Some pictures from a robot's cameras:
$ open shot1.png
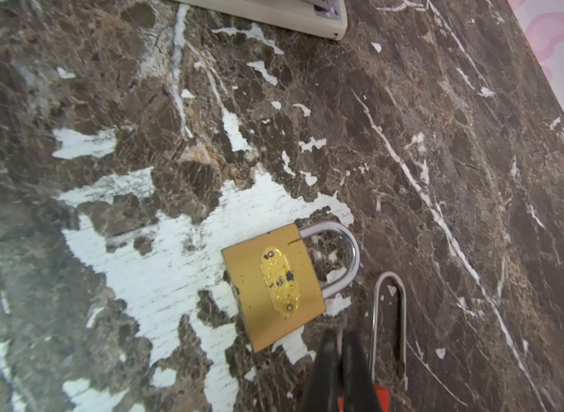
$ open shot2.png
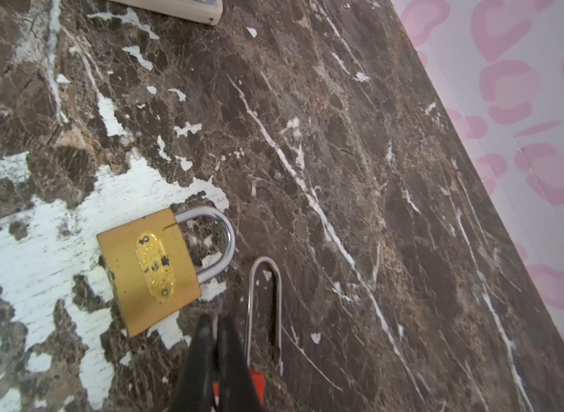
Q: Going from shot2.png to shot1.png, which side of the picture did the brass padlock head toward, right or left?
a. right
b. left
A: a. right
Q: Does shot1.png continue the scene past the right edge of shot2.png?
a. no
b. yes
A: a. no
